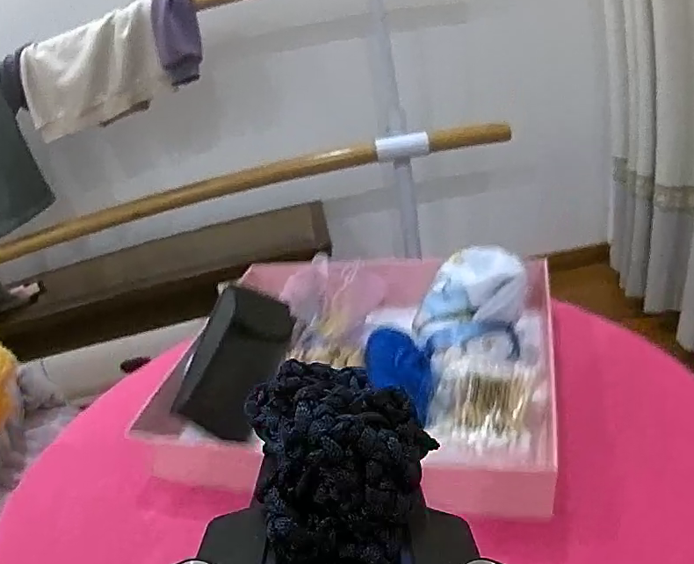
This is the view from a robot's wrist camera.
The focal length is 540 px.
**Find a black pouch and give the pixel. If it isn't there, say "absent".**
(235, 375)

